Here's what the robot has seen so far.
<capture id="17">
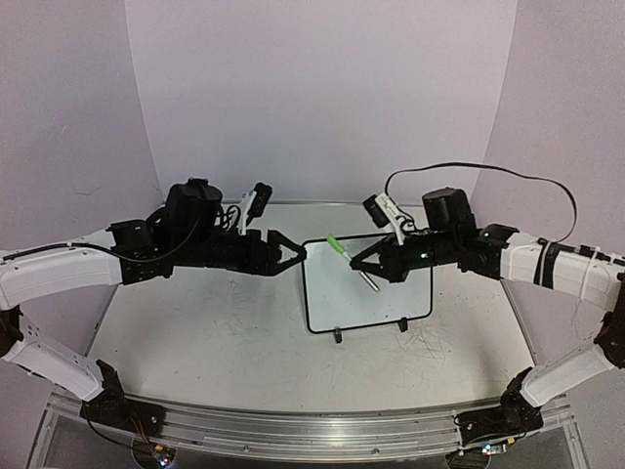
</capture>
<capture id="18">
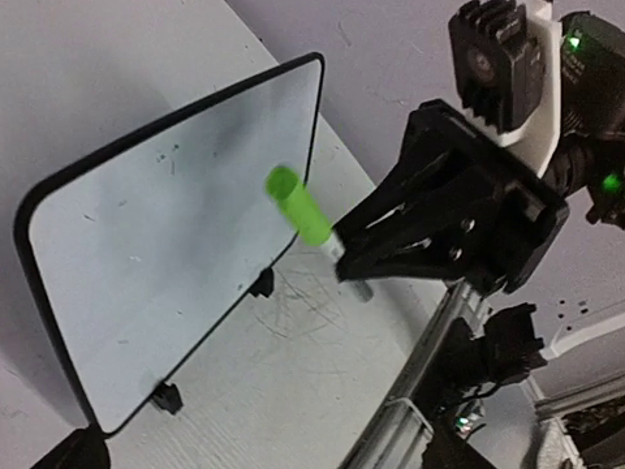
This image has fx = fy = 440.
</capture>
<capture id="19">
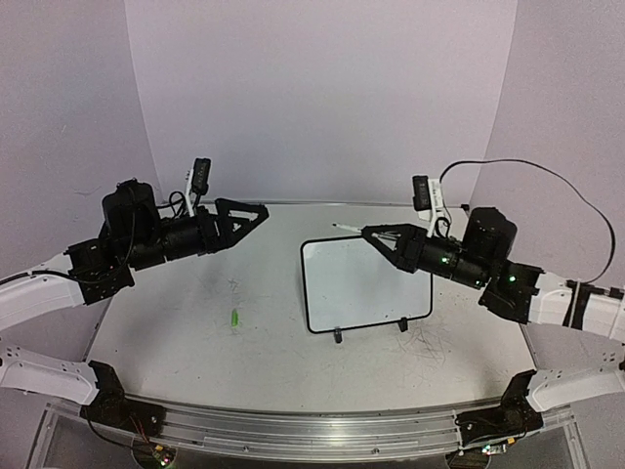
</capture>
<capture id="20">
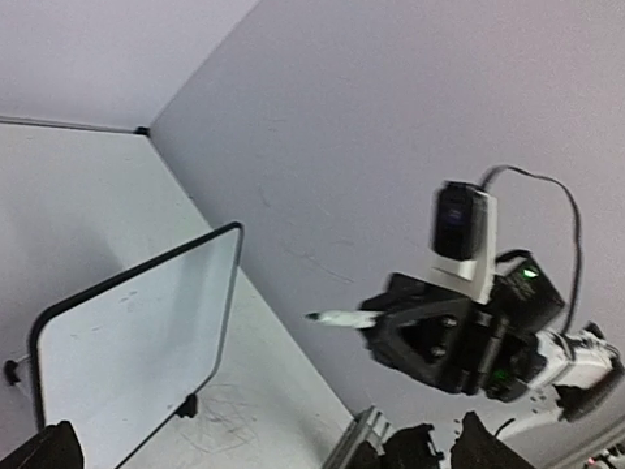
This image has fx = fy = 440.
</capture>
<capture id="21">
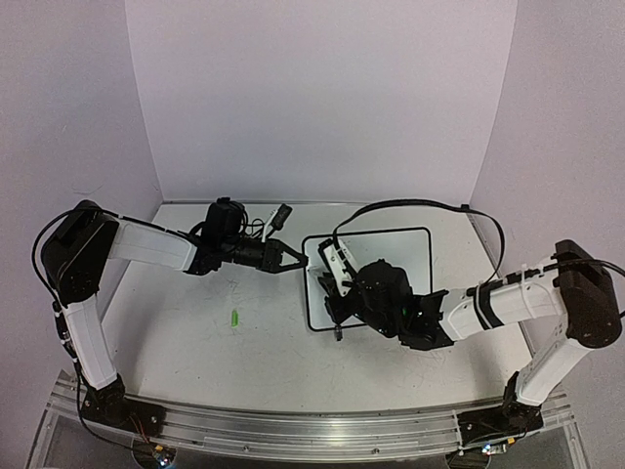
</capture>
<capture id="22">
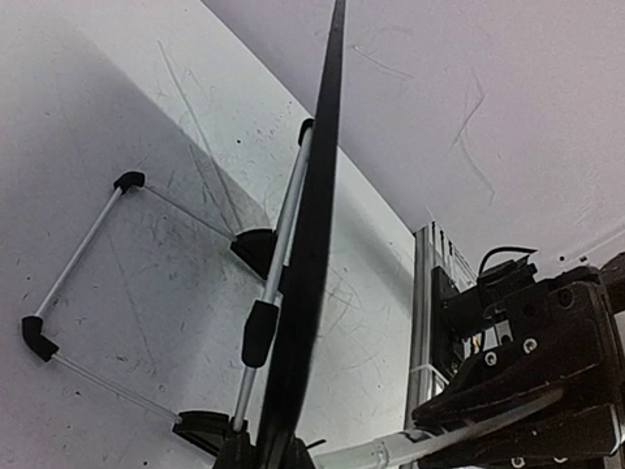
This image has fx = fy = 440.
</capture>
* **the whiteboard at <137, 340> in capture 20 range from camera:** 13.2 inches.
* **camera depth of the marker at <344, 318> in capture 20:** 9.2 inches.
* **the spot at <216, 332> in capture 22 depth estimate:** 11.9 inches.
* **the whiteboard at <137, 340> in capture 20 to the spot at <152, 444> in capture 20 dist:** 6.8 inches.
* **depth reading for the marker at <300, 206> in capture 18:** 6.1 inches.
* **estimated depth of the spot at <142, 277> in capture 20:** 12.5 inches.
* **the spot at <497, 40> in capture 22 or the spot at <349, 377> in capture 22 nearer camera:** The spot at <349, 377> in capture 22.
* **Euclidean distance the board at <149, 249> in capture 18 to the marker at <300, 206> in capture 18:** 4.9 inches.
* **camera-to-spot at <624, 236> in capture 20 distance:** 24.0 inches.
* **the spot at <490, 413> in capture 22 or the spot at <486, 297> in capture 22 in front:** The spot at <490, 413> in capture 22.
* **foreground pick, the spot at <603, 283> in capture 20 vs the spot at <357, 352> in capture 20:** The spot at <603, 283> in capture 20.
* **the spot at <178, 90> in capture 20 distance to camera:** 34.6 inches.
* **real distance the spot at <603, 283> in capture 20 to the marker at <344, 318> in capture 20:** 24.2 inches.
